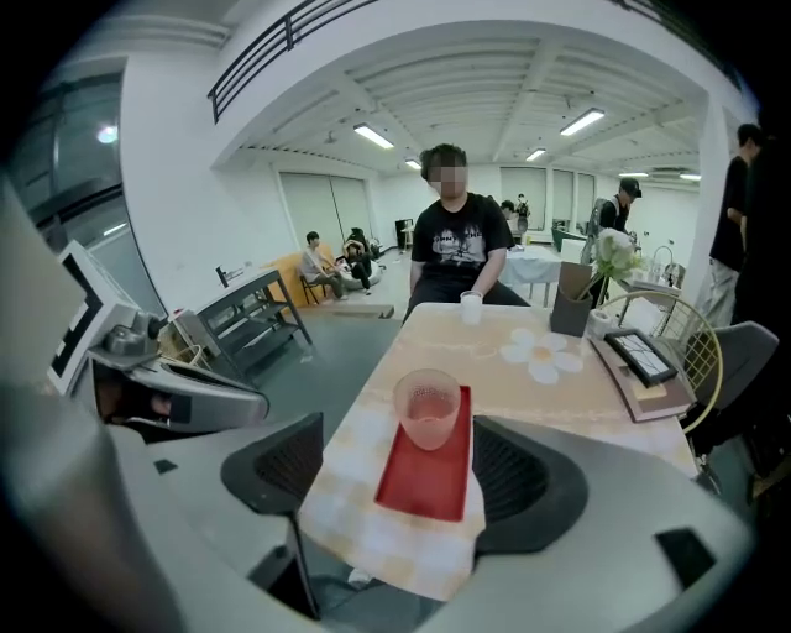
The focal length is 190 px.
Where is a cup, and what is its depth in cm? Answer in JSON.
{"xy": [471, 299], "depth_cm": 44.5}
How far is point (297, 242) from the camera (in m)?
2.978
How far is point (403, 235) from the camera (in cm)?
547.0
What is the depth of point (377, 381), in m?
0.355
